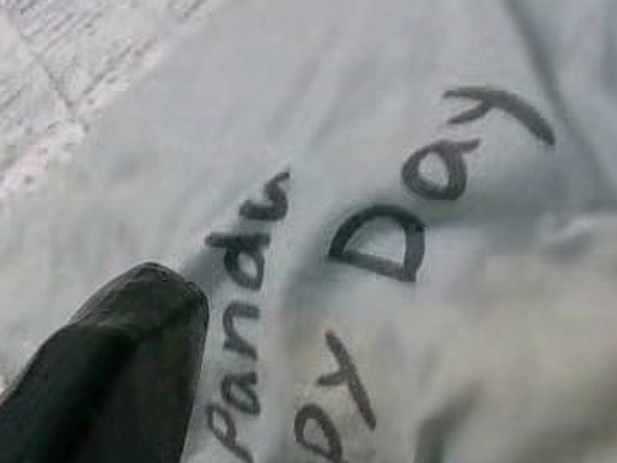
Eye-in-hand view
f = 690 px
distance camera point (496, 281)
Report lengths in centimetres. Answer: 15.1
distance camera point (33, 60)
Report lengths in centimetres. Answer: 56.2
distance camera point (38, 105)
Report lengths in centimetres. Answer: 50.5
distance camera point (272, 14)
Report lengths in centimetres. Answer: 24.2
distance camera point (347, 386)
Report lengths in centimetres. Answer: 16.6
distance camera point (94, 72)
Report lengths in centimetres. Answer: 53.2
